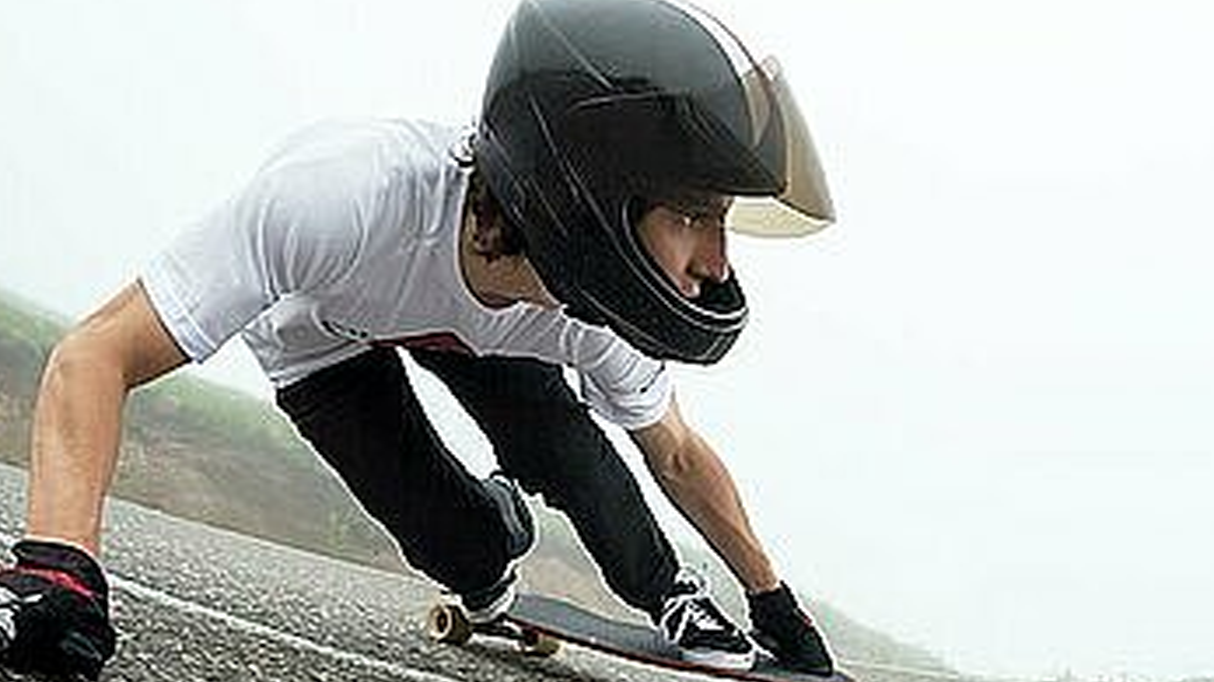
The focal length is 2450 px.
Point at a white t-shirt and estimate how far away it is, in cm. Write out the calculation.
Location: (369, 267)
Endpoints: (194, 225), (662, 365)
Apparent size = √((662 - 194)² + (365 - 225)²) = 488 px
Real size ≈ 46.1 cm
Distance = focal length × real size / apparent size = 2450 × 46.1 / 488 = 231.4 cm
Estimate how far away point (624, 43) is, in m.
2.23
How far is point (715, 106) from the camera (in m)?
2.19
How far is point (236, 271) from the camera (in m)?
2.14
